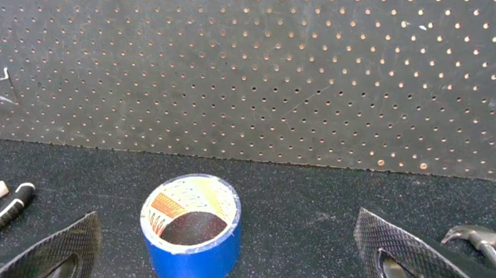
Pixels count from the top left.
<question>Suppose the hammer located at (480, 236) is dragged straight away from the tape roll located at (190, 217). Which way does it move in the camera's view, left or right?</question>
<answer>Right</answer>
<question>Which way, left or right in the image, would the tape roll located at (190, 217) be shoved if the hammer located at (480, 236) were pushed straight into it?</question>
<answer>Left</answer>
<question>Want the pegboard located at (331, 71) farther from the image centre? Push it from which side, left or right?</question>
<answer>Left</answer>
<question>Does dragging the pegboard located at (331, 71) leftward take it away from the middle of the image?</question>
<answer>No</answer>
